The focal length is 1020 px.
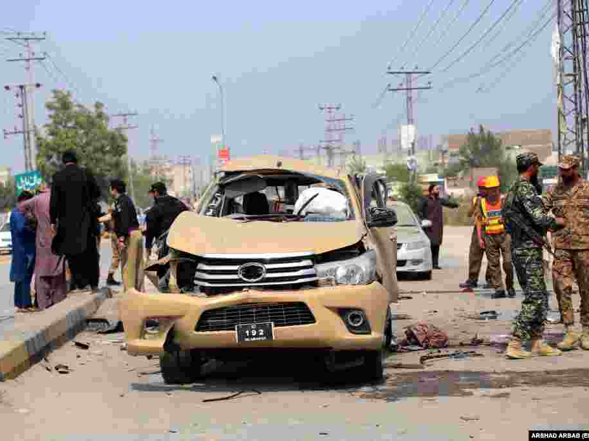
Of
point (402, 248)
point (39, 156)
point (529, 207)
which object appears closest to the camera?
point (529, 207)

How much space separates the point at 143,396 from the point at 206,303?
0.99 m

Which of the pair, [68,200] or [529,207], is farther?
[68,200]

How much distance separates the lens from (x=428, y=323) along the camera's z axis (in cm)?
1231

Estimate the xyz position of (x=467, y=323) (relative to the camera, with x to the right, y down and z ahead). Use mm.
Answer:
(2102, 1259, 12415)

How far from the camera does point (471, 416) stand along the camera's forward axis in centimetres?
684

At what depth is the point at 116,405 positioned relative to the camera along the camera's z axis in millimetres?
7774

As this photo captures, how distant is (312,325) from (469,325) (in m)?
4.93

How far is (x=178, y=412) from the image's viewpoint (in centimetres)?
742

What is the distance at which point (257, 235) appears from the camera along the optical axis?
27.3ft

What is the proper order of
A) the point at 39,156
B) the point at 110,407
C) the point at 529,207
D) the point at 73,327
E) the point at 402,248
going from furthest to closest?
the point at 39,156, the point at 402,248, the point at 73,327, the point at 529,207, the point at 110,407

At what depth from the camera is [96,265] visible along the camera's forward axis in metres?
14.6

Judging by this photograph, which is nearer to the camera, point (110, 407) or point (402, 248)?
point (110, 407)

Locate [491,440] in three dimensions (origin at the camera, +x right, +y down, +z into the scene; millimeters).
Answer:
(1184, 1320, 6123)

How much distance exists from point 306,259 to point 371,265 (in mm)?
563

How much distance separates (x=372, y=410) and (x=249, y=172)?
11.2ft

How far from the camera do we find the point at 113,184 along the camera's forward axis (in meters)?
15.6

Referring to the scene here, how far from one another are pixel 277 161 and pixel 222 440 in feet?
13.3

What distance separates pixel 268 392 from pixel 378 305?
3.74 feet

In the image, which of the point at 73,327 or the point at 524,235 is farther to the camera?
the point at 73,327

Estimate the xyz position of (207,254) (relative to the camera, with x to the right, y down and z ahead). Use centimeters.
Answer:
(-69, 27, 806)

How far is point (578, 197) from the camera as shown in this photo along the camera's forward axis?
10188mm

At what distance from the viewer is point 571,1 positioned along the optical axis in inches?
1361
